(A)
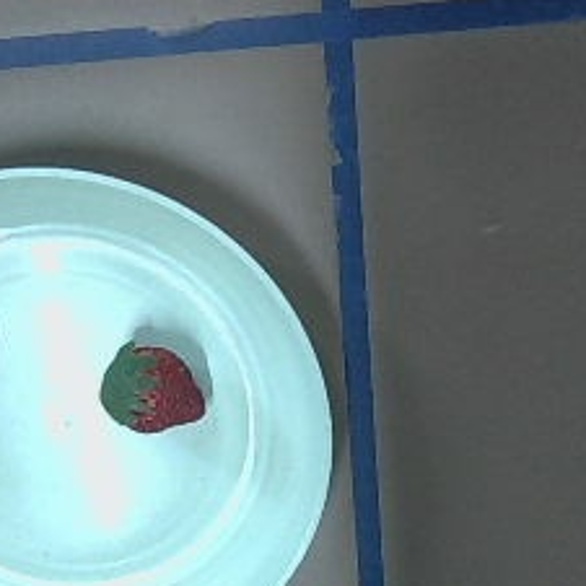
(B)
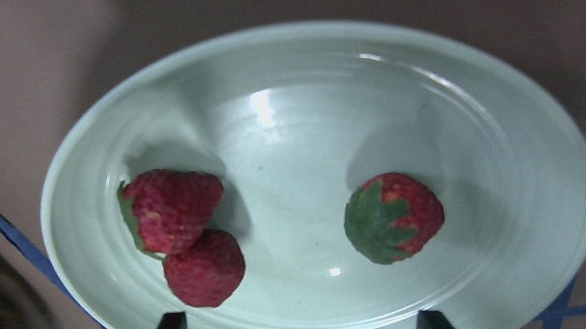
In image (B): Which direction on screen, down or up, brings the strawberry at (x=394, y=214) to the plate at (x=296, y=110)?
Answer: up
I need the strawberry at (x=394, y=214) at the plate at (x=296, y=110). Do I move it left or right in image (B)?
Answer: left
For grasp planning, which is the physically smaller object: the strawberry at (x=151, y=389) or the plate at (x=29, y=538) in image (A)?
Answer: strawberry
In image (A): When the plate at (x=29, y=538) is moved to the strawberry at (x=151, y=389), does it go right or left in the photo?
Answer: right
